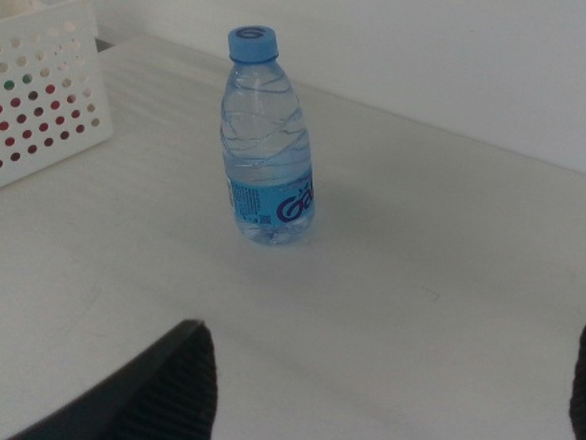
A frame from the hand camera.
<question>So is the bottle @ column 270, row 145 left of the fingers, or right of them?</question>
<answer>The bottle @ column 270, row 145? left.</answer>
<question>how far forward along the gripper's axis is the bottle @ column 270, row 145 relative to the finger tips</question>
<answer>Looks like 30.6 centimetres.</answer>
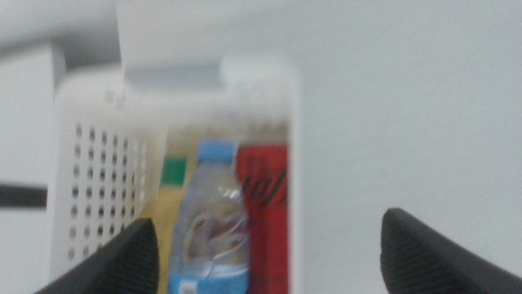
<question>So is the yellow tea bottle @ column 169, row 192 left of the fingers, or right of them?</question>
<answer>The yellow tea bottle @ column 169, row 192? left.</answer>
<question>how far forward along the gripper's axis is the red can @ column 267, row 205 relative to the finger tips</question>
<answer>Looks like 16.4 centimetres.</answer>
